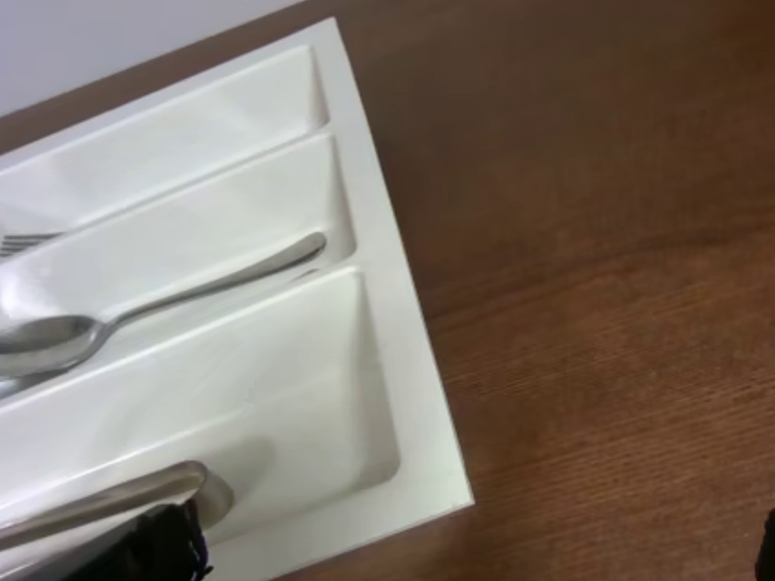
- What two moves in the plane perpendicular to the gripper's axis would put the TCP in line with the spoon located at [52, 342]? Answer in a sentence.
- The in-plane displacement from the gripper axis to the spoon located at [52, 342] amounts to 22.1 centimetres to the left and 6.8 centimetres down.
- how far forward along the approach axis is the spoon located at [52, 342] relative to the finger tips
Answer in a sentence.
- Ignoring sideways offset, the spoon located at [52, 342] is ahead of the fingertips along the gripper's pointing direction by 20.1 centimetres.
